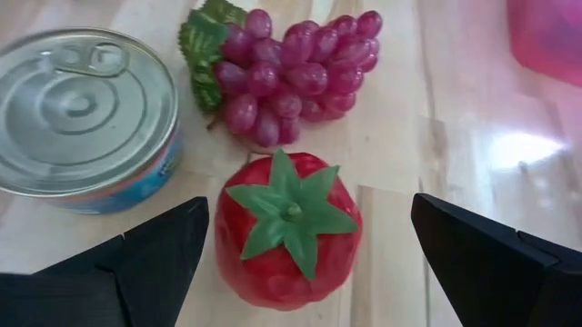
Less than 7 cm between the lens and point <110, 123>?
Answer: no
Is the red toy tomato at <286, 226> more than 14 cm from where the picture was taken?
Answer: no
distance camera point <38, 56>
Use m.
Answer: 0.136
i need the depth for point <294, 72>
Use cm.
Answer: 15.6
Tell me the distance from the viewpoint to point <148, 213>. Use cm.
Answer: 15.6
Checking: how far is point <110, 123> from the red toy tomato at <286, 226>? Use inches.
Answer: 3.6
